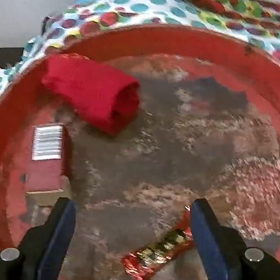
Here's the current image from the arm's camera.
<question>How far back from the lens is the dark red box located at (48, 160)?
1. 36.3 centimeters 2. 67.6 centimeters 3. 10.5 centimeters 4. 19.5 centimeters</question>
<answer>4</answer>
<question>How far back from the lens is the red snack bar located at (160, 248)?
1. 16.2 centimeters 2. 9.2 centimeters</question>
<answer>1</answer>
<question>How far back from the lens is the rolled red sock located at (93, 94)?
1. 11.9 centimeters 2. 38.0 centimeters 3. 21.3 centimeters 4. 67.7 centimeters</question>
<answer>3</answer>
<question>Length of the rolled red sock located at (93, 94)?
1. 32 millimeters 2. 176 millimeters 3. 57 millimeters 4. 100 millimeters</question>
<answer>4</answer>
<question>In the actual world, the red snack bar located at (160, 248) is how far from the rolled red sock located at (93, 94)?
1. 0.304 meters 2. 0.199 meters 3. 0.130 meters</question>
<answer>3</answer>
